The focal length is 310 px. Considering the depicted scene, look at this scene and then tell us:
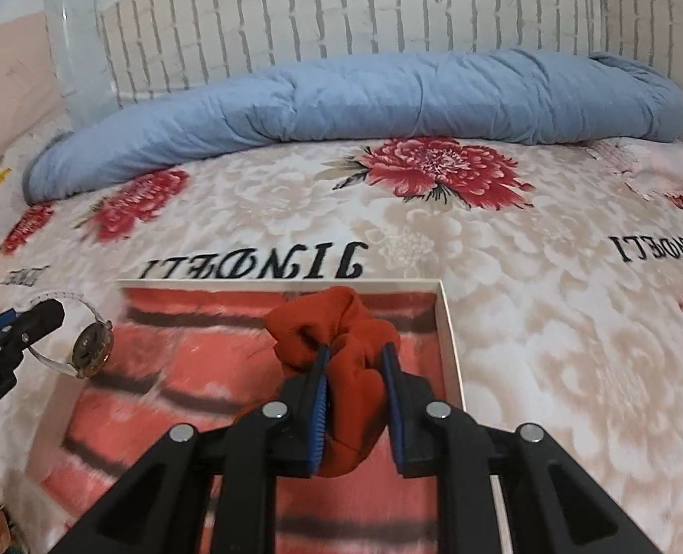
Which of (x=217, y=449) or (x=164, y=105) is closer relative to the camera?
(x=217, y=449)

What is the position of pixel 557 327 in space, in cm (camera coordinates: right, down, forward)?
(18.2, 4.4, 21.4)

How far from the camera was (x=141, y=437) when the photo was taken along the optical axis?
0.597 feet

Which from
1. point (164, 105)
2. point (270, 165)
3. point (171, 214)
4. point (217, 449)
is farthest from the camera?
point (164, 105)

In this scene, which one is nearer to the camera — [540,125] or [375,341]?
[375,341]

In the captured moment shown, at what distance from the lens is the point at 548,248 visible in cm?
28.4

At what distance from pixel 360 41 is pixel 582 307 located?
934 millimetres

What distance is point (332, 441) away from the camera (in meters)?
0.091

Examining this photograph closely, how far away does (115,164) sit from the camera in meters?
0.573

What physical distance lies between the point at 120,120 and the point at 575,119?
110.5cm

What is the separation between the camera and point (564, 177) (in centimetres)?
40.7

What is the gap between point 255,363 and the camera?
9.09 inches

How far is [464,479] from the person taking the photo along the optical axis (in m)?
0.050

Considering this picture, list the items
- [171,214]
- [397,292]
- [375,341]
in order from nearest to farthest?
[375,341] < [397,292] < [171,214]

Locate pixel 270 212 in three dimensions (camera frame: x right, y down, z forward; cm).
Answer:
(-9.3, -8.4, 39.0)

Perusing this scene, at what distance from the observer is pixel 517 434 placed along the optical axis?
6.2 cm

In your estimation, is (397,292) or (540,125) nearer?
(397,292)

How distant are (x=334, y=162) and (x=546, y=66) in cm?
52.3

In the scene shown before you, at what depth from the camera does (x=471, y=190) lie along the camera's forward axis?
38.0 cm

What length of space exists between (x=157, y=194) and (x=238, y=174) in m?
0.178

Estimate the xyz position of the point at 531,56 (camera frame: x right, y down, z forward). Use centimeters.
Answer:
(43.0, -50.7, 47.3)

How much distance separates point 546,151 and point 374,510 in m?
0.650

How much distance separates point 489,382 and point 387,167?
0.363 metres
